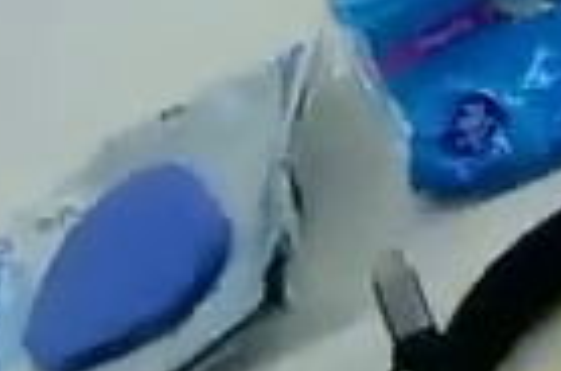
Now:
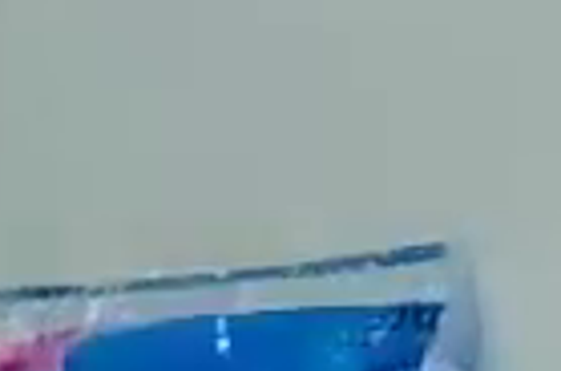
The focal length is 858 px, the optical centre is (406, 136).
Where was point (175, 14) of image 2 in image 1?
out of view
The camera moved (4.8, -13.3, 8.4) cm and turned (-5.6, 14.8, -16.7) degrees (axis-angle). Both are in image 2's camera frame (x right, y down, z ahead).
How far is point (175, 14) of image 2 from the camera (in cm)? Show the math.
Match in image 1: out of view, so can't triangulate
Depth by eye ≈ 26.3 cm
